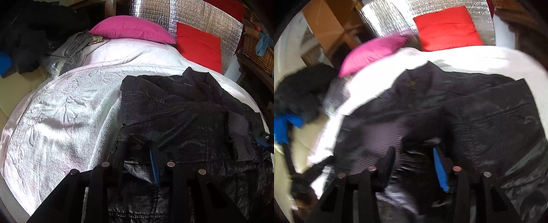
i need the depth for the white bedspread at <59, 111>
approx. 21.3cm
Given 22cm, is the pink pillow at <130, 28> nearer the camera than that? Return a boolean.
false
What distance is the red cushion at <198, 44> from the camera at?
approx. 53.2cm
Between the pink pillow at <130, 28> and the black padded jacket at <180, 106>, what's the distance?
approx. 42.6cm
